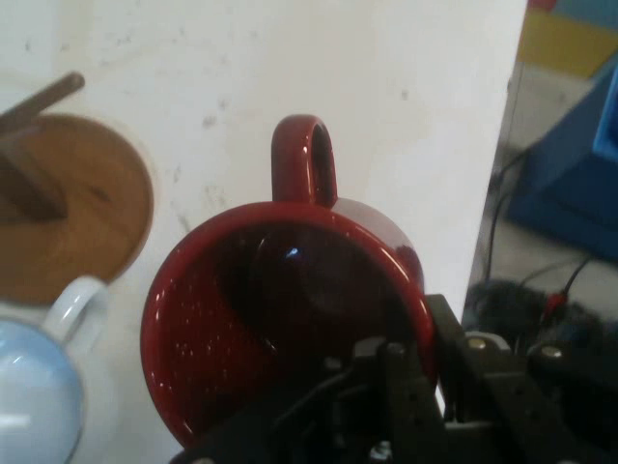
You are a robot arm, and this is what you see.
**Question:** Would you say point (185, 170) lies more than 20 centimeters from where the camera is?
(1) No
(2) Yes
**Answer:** 2

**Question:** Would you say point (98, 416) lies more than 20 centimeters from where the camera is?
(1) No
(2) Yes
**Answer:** 2

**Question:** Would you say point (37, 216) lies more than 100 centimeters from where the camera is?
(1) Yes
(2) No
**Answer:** 2

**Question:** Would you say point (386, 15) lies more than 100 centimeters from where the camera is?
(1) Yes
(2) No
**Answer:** 2

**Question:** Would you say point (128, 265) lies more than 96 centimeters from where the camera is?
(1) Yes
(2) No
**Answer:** 2

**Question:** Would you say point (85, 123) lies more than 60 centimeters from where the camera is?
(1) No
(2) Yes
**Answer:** 1

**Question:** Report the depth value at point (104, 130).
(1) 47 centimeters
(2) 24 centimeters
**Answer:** 1

